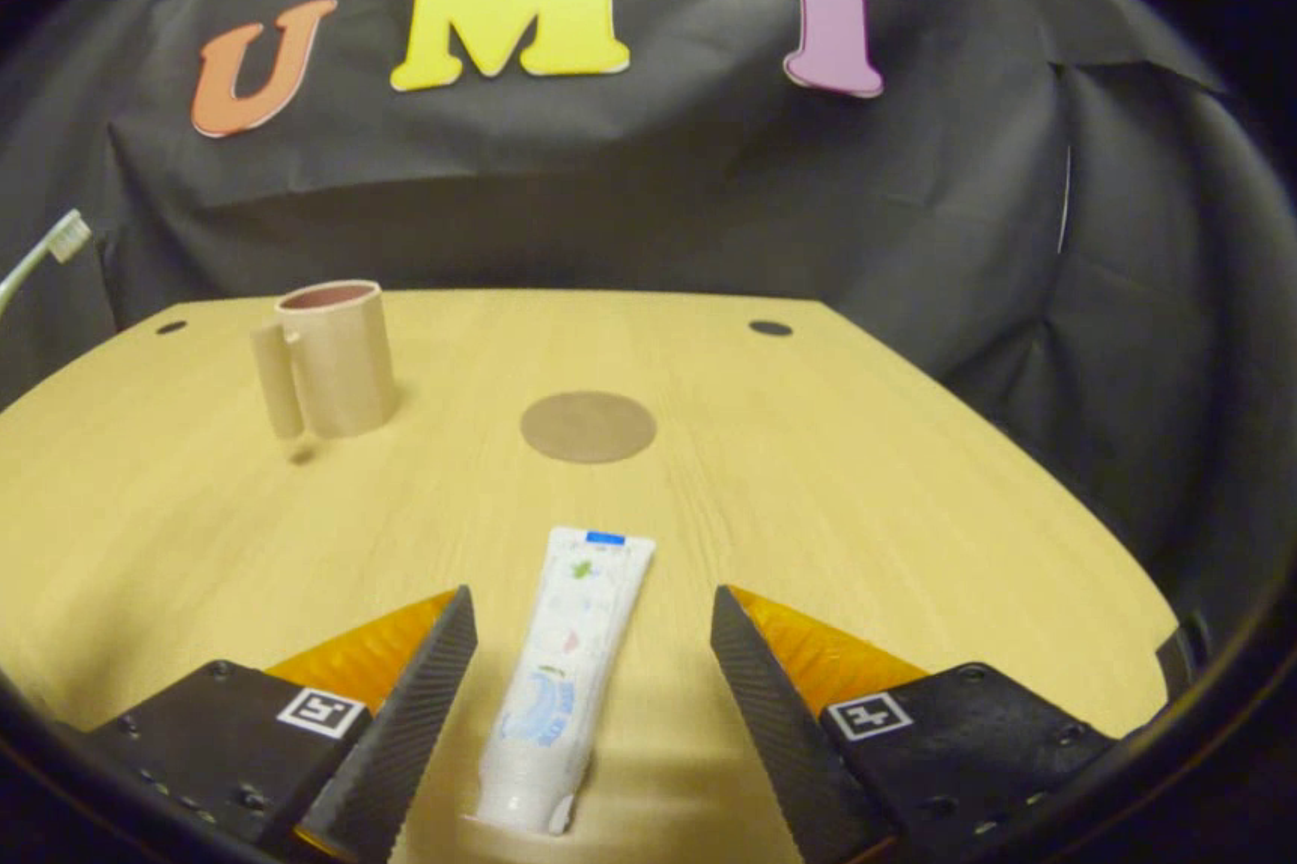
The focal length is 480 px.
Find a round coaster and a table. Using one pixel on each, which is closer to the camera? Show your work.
Round coaster: at (587, 426), depth ≈ 33.0 cm
Table: at (840, 511), depth ≈ 24.5 cm
Depths: 24.5 < 33.0
Closer to the camera: table
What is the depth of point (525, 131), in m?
0.577
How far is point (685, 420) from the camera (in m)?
0.342
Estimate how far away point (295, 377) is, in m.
0.274
